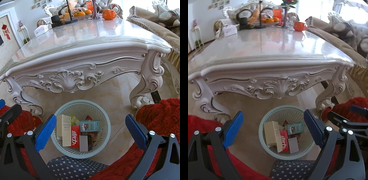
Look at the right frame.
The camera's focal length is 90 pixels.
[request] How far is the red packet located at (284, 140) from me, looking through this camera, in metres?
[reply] 0.333
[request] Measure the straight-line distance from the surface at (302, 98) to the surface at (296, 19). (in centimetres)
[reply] 152.5
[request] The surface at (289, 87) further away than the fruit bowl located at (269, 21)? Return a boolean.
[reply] False
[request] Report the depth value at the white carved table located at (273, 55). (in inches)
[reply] 8.1
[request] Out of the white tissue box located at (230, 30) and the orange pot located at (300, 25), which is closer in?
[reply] white tissue box
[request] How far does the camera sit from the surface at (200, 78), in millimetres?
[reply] 204
